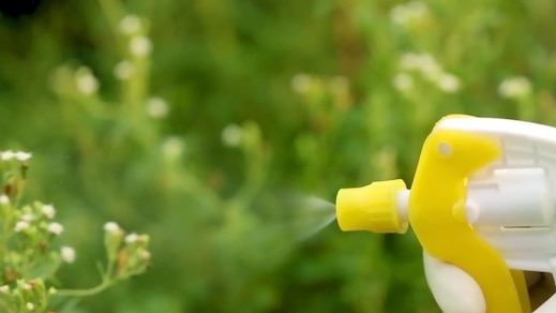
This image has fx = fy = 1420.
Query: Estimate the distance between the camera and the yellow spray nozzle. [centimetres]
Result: About 46.6 cm.
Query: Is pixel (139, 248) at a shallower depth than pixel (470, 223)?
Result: No
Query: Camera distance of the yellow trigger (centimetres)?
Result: I'd say 45.1 cm.
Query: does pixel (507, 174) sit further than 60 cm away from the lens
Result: No
